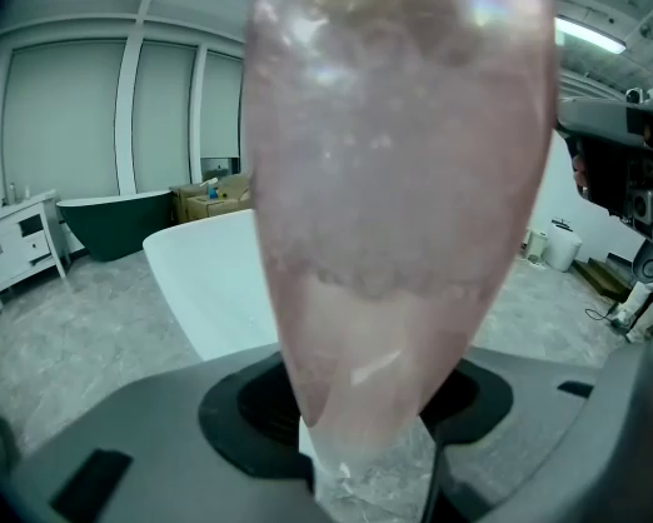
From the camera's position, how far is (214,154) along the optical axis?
2605 millimetres

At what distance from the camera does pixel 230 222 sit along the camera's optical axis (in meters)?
0.70

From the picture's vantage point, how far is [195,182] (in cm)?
243.7

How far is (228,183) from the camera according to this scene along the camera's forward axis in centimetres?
188.8

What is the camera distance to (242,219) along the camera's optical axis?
729 mm

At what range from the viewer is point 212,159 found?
2.61 m

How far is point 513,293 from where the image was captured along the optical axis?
45.22 inches

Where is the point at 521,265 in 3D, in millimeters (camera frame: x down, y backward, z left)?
(103, -1583, -2312)

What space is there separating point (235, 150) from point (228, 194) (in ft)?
5.73

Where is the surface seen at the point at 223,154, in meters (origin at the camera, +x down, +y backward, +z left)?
(-1.726, -2.717, 1.762)

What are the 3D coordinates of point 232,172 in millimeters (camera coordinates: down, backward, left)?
(-1532, -2998, 1697)

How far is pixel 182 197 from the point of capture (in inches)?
70.04

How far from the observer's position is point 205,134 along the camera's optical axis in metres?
2.34
